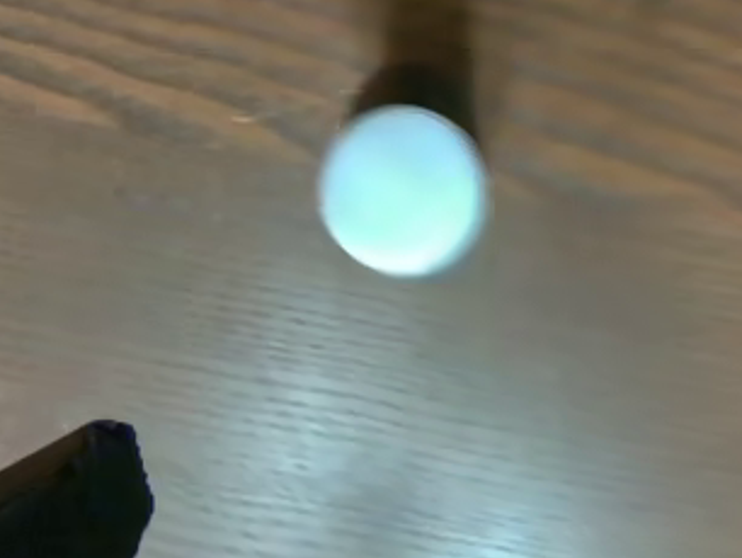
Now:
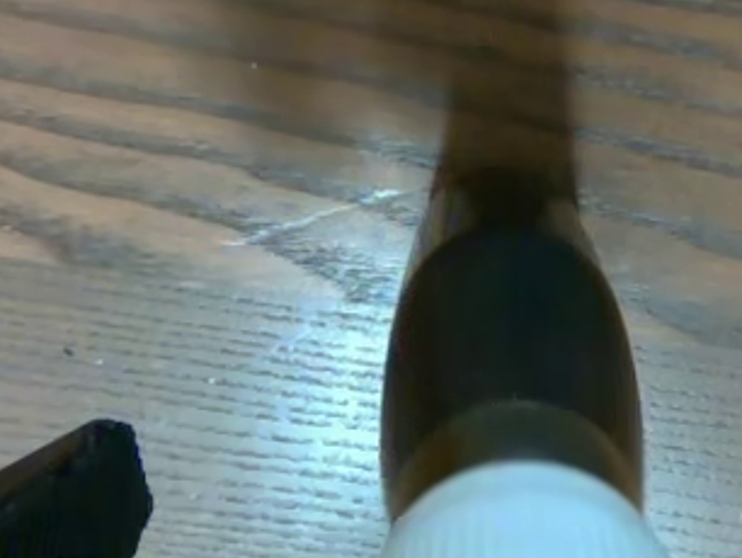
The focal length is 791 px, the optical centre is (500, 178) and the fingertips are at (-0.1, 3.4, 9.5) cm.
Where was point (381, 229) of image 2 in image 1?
[342, 114]
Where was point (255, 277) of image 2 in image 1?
[255, 144]
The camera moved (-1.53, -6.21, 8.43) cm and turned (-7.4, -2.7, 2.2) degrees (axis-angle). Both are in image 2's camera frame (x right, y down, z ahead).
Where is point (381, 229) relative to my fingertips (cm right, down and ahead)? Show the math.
Same point in image 1: (342, 114)
Lens distortion: small
With the camera's turn undone = (342, 114) rotated by (7.4, 2.7, -2.2) degrees = (374, 16)
Shift in y = 16 − 229 = -213 px
Pixels from centre = 16 − 178 = -162 px
Depth = (focal length × move down − pixels from centre × move ahead) / shift = (791 × (-6.21) − (-162) × 8.43) / (-213) = (-4912.11 − (-1365.66)) / (-213) = -3546.45 / (-213) = 16.6 cm
Right of the camera = (x − centre x) × depth / focal length = (381 − 500) × 16.6 / 791 = -2.5 cm
Down from the camera = (y − centre y) × depth / focal length = (229 − 178) × 16.6 / 791 = 1.1 cm
Offset = (right, down, depth) − fingertips = (-2.5, 1.1, 16.6) − (-0.1, 3.4, 9.5) = (-2.4, -2.3, 7.1) cm
Would the fingertips close on that exact spot? no
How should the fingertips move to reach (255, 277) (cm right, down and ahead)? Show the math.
Same point in image 1: (255, 144)
Lens distortion: small
With the camera's turn undone = (255, 144) rotated by (7.4, 2.7, -2.2) degrees = (289, 50)
Shift in y = 50 − 277 = -227 px
Pixels from centre = 50 − 178 = -128 px
Depth = (focal length × move down − pixels from centre × move ahead) / shift = (791 × (-6.21) − (-128) × 8.43) / (-227) = (-4912.11 − (-1079.04)) / (-227) = -3833.07 / (-227) = 16.9 cm
Right of the camera = (x − centre x) × depth / focal length = (255 − 500) × 16.9 / 791 = -5.2 cm
Down from the camera = (y − centre y) × depth / focal length = (277 − 178) × 16.9 / 791 = 2.1 cm
Offset = (right, down, depth) − fingertips = (-5.2, 2.1, 16.9) − (-0.1, 3.4, 9.5) = (-5.1, -1.3, 7.4) cm
Would the fingertips close on that exact spot? no
